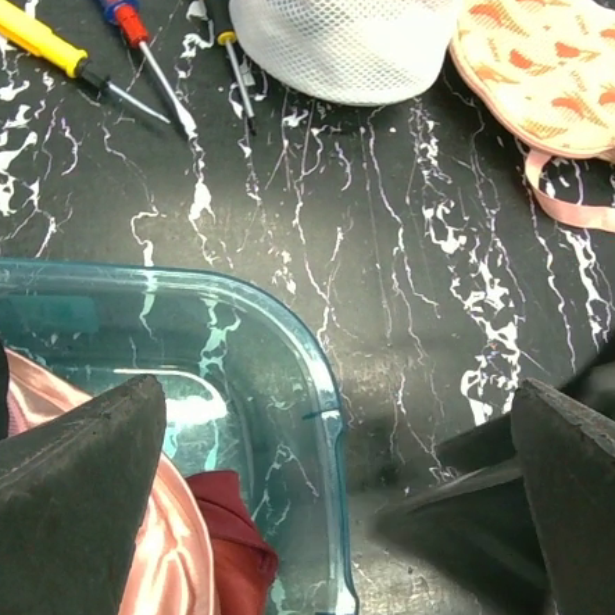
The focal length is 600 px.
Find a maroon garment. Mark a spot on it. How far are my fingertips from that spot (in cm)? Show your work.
Where the fingertips would meet: at (336, 387), depth ≈ 14.9 cm
Maroon garment: at (245, 555), depth ≈ 32.9 cm
Forward = object depth - fingertip depth = 32.9 - 14.9 = 18.0 cm
Right of the fingertips ≈ -5.3 cm
Down from the fingertips ≈ 11.5 cm
Straight-line distance = √(forward² + right² + down²) = √(18.0² + (-5.3)² + 11.5²) = 22.0 cm
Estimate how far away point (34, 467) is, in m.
0.087
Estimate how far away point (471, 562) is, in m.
0.227
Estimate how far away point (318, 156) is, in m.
0.449
